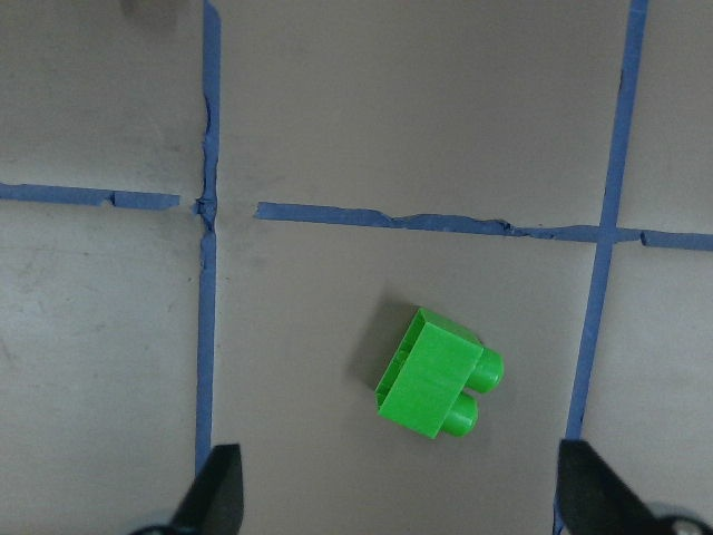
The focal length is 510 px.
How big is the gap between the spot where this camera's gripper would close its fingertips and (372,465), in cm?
19.2

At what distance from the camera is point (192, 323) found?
1.046ft

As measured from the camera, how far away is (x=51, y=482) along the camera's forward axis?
33.9 centimetres

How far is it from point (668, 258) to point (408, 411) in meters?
0.18

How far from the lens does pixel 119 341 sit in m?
0.32

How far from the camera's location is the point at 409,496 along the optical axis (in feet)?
1.12

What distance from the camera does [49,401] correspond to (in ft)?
1.08

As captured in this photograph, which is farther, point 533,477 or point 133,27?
point 533,477

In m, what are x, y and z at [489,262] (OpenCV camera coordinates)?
(0.077, -0.001, 0.313)

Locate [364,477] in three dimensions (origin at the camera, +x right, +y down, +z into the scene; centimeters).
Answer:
(0.1, 14.1, 33.9)

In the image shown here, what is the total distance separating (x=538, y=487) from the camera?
34.1 cm

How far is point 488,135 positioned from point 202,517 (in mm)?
253

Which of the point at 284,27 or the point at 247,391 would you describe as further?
the point at 247,391

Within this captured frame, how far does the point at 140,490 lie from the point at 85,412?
2.52 inches

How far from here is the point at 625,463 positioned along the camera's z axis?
0.34m

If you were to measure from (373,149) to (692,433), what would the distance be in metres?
0.28

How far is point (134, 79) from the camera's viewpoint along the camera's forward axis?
292 millimetres

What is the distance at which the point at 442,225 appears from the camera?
30.8 cm

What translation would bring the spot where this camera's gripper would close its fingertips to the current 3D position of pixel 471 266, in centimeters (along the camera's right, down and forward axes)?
(5.5, -5.8, 15.4)

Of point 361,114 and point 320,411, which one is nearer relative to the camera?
point 361,114

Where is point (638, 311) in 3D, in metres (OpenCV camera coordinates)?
(0.171, 0.030, 0.320)

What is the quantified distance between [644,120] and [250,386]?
0.939 feet

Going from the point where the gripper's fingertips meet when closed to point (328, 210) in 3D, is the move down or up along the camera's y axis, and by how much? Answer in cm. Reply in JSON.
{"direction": "up", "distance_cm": 9.2}

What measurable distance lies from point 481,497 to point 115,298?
0.27 meters

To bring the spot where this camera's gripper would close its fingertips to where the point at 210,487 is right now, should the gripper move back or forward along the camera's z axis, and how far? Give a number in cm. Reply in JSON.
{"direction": "back", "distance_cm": 3.9}
